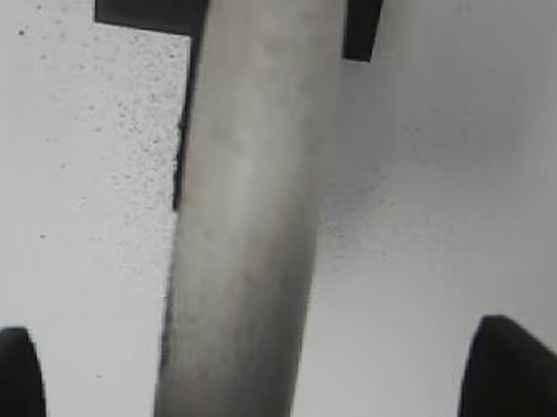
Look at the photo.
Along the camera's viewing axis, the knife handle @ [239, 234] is 0.10 metres out.
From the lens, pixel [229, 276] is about 0.10 metres away.
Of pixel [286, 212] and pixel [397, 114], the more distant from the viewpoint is pixel [397, 114].
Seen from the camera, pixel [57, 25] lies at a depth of 0.23 metres.
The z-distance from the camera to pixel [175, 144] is 0.25 metres.
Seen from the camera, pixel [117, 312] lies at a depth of 0.27 metres.
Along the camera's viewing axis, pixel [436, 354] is 0.29 metres out.
